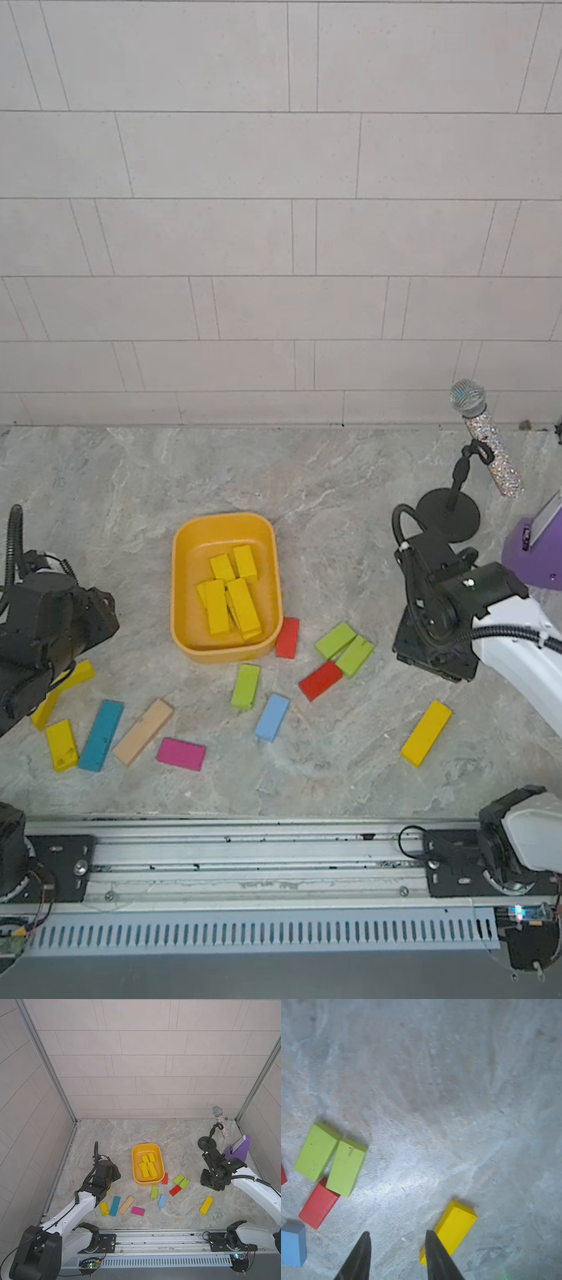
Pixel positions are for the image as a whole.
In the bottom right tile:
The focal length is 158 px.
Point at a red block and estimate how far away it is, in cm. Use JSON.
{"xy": [319, 1203], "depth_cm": 19.5}
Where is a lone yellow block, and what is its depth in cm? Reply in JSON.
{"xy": [450, 1232], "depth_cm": 18.6}
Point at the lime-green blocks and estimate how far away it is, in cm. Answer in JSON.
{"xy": [316, 1152], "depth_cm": 17.6}
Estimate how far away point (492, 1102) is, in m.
0.157
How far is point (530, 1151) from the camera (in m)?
0.165
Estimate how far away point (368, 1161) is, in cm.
18.9
